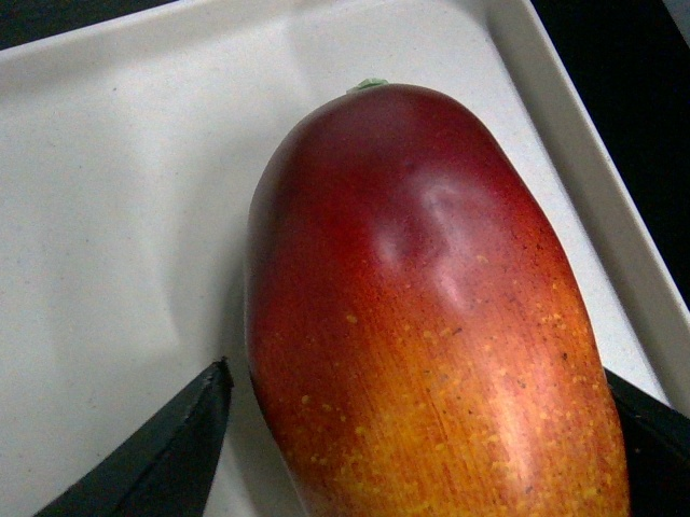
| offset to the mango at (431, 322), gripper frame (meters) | 0.00 to the right, 0.03 up, 0.02 back |
